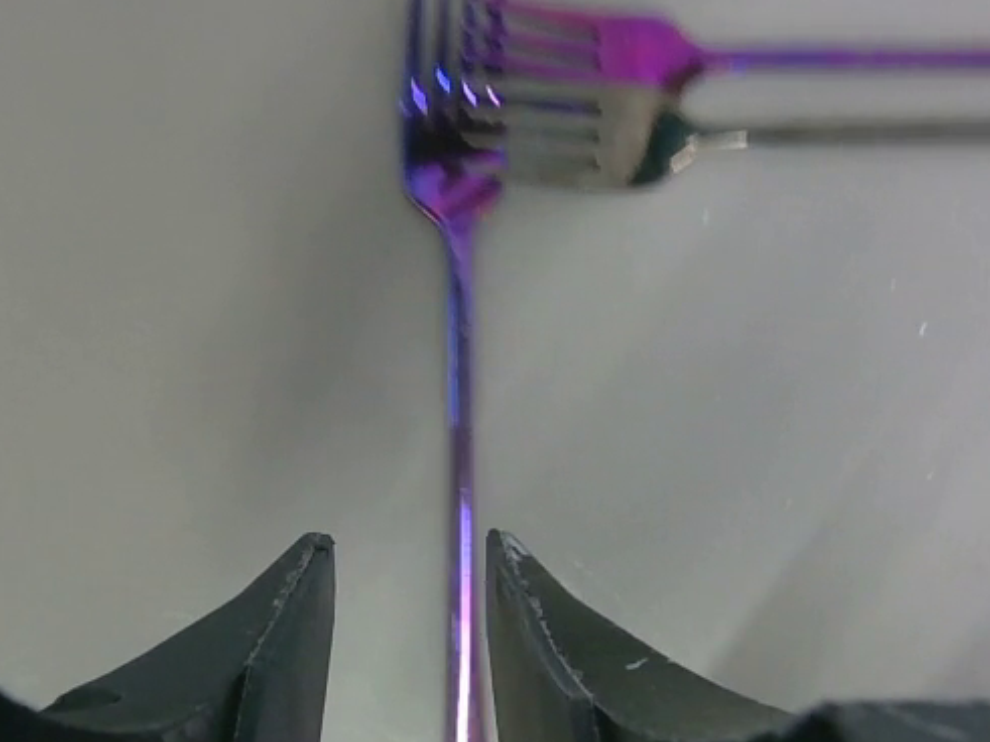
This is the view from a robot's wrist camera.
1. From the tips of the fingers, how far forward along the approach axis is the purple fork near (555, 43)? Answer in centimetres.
10.7
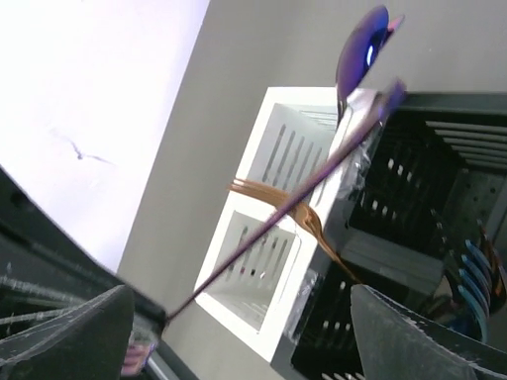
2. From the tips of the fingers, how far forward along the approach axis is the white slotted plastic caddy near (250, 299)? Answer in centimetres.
9.8
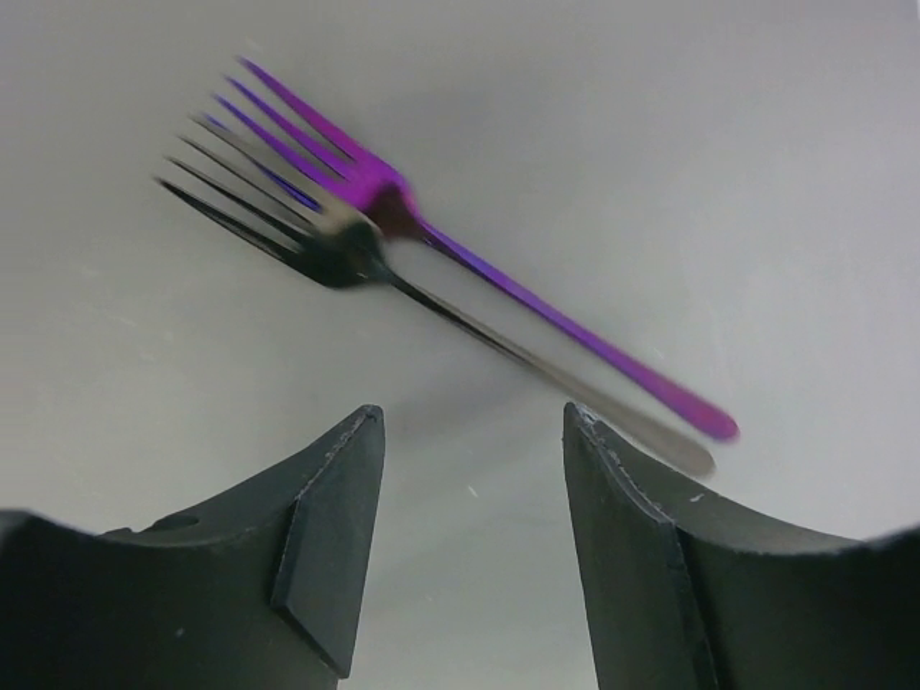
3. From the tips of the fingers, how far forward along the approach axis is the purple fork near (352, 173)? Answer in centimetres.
5.9
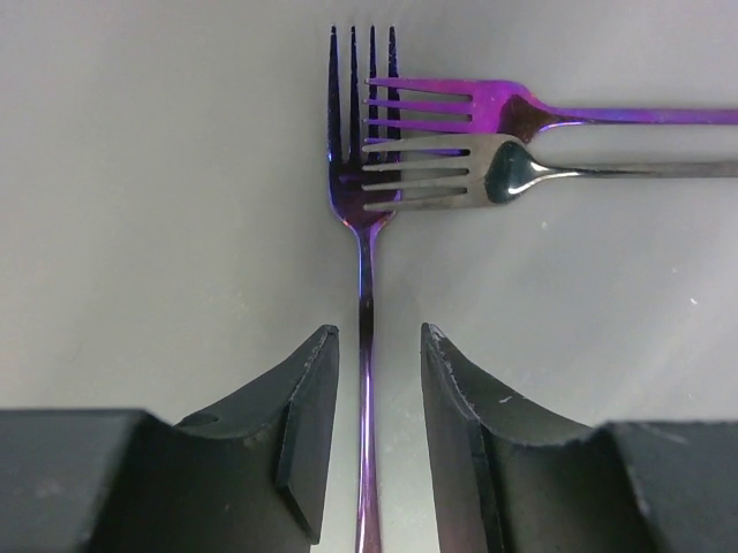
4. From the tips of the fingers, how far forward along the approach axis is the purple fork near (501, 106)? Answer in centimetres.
5.3
